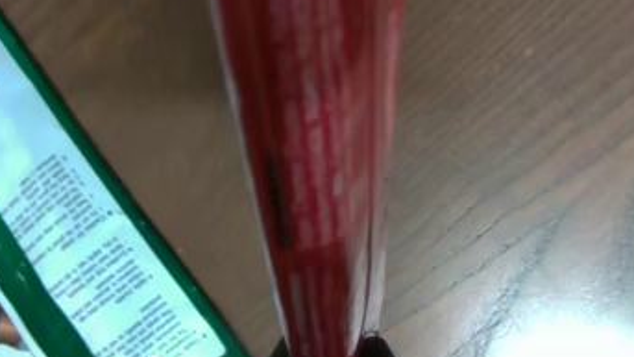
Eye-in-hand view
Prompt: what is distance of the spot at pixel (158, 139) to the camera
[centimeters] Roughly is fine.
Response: About 27 cm.

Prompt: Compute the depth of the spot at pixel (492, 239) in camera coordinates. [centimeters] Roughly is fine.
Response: About 25 cm.

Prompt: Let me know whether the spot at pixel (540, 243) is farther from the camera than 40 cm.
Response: No.

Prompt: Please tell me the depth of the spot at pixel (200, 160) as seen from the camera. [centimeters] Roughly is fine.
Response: About 27 cm.

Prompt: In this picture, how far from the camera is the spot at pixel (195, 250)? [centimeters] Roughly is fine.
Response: About 27 cm.

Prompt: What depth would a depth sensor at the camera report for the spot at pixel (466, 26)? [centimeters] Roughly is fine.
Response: About 24 cm.

